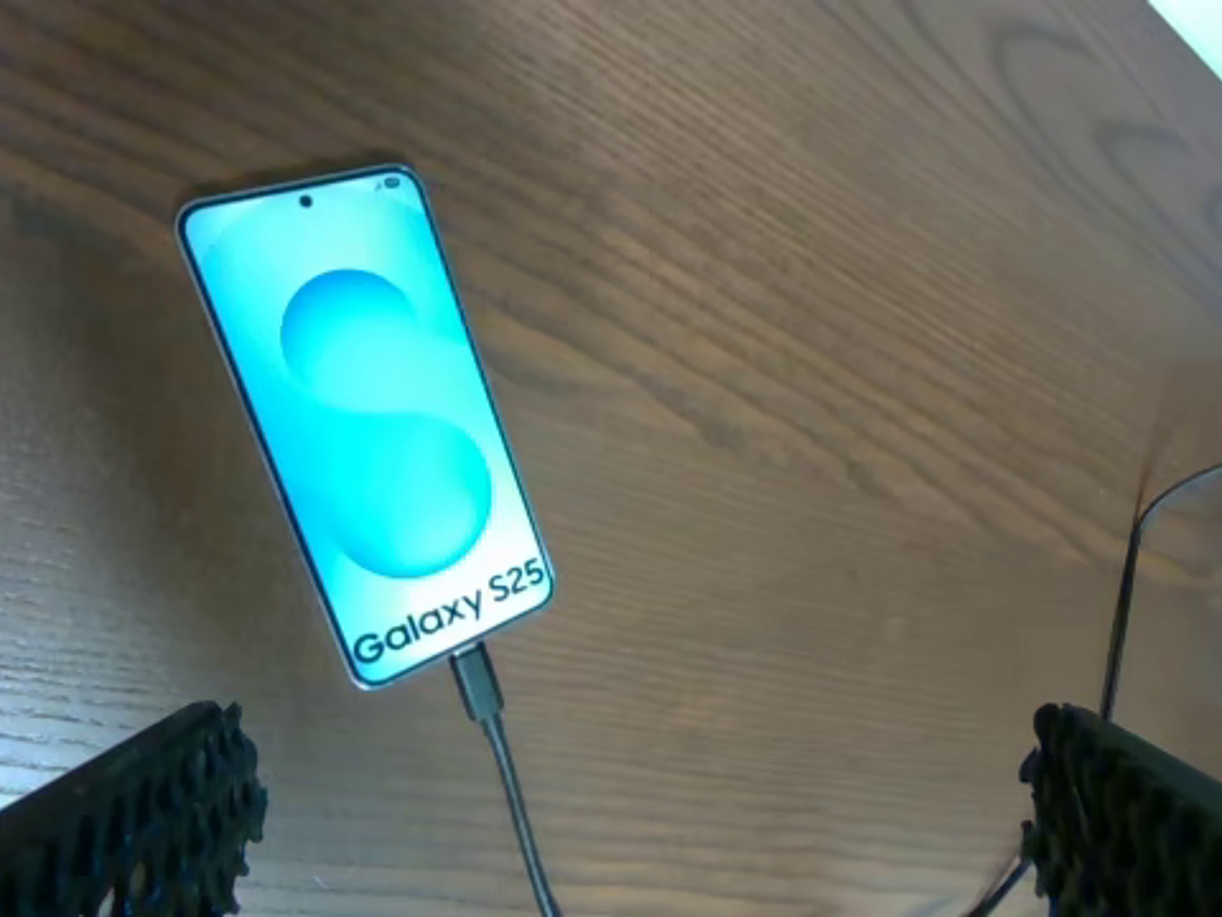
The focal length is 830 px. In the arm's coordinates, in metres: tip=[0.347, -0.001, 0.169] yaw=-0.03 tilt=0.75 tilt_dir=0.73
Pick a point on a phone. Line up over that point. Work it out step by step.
Phone: at (311, 253)
Going straight down, the gripper lands at: (316, 592)
Error right in the image ~ -0.004 m
Error up in the image ~ 0.097 m
Image right, in the arm's axes = (cos(yaw), sin(yaw)) = (cos(-0.03), sin(-0.03)) = (1.000, -0.030)
Image up, in the arm's axes = (-sin(yaw), cos(yaw)) = (0.030, 1.000)
Move = error right * image right + error up * image up = -0.004 * (1.000, -0.030) + 0.097 * (0.030, 1.000) = (-0.001, 0.097) m
Goal = tip + move = (0.347, -0.001) + (-0.001, 0.097) = (0.346, 0.096) m
Distance to move = sqrt((-0.001)**2 + 0.097**2) = 0.097 m
Lined up before the move (within 0.02 m)? 0.097 >= 0.02, so no
